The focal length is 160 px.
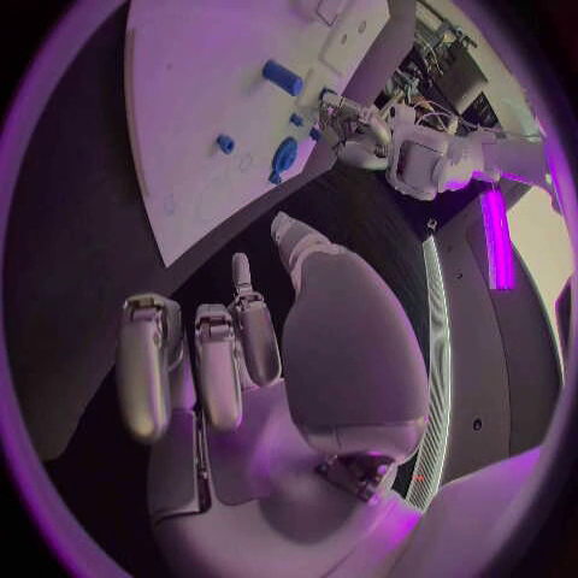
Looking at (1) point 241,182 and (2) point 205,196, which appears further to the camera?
(1) point 241,182

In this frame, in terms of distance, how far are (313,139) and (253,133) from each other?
18.4 cm

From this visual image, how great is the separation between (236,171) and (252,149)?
3.2cm

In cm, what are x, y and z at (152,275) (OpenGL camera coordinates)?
(-18.6, 1.5, -18.5)

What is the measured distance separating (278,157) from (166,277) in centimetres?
24.3

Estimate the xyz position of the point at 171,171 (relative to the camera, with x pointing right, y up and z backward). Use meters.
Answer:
(-0.095, 0.079, -0.105)

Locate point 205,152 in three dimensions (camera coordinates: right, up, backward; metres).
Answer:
(-0.074, 0.103, -0.123)

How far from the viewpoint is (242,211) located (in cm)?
30.8

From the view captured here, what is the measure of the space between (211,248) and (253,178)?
0.445 feet

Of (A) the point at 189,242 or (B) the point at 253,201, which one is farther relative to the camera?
(B) the point at 253,201

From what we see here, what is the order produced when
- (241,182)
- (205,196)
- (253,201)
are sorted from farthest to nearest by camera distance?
(253,201) > (241,182) > (205,196)

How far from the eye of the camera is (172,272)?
0.747 feet

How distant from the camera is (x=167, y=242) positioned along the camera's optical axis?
0.561 ft

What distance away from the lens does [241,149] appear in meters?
0.170

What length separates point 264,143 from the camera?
0.655 ft

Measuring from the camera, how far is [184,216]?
0.169 m

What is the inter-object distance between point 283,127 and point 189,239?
19.5 centimetres

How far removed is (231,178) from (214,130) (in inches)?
3.43

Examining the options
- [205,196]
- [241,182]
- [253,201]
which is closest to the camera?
[205,196]

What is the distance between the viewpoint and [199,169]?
133mm

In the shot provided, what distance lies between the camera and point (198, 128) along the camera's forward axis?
97 millimetres

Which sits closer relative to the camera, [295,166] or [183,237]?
[183,237]

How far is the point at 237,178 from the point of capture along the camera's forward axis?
21.1 centimetres
